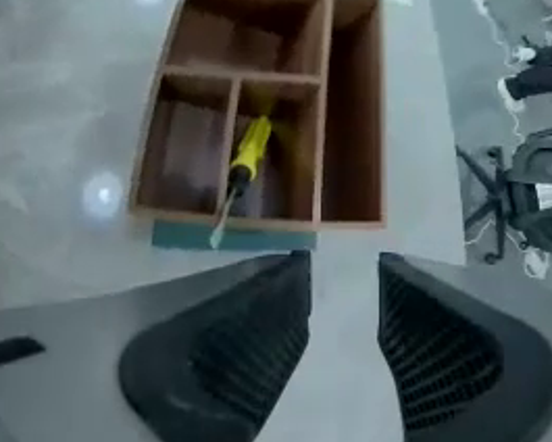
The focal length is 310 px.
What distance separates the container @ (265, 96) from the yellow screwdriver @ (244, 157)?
Roughly 4.9 cm
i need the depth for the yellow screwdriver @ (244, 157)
Roughly 24.1 cm
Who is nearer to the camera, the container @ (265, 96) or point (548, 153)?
The container @ (265, 96)
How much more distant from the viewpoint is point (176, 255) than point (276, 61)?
Roughly 6.2 cm
